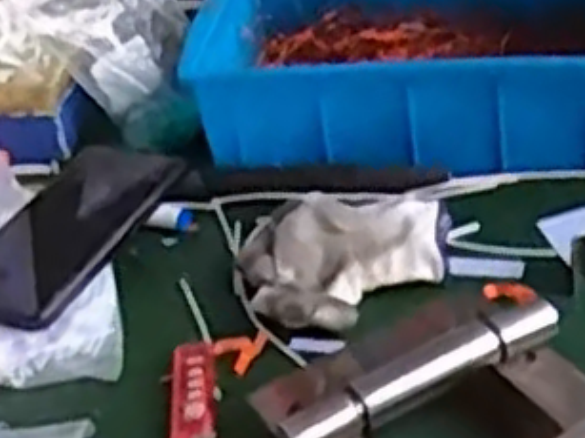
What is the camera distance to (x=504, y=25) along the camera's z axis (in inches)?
34.79

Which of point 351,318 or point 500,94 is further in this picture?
point 500,94

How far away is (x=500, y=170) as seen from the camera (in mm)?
760

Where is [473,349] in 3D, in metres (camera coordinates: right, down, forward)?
(0.085, 0.061, 0.559)

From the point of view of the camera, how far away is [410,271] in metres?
0.68

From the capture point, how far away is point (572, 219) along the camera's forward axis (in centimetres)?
71.6

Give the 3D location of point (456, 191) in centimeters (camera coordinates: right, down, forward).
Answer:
(10.4, -1.7, 75.6)

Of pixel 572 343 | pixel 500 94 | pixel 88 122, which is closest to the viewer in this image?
pixel 572 343

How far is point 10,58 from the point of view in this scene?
3.008 ft

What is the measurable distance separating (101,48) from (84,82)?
27 millimetres

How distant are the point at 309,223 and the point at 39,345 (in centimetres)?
16.6

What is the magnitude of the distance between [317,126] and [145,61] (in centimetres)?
17.8

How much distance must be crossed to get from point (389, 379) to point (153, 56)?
413 mm

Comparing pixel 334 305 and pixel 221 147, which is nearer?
pixel 334 305

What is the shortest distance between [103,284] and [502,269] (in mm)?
233

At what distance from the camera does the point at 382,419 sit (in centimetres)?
55.0

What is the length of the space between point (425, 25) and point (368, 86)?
15.8 centimetres

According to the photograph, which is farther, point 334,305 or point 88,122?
point 88,122

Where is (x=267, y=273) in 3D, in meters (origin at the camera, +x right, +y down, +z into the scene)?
(-0.014, 0.030, 0.680)

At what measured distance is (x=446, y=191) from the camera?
75.4cm

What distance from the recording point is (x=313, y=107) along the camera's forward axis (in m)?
0.76

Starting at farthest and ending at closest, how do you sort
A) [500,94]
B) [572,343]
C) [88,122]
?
[88,122] > [500,94] > [572,343]

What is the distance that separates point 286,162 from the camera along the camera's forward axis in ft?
2.59
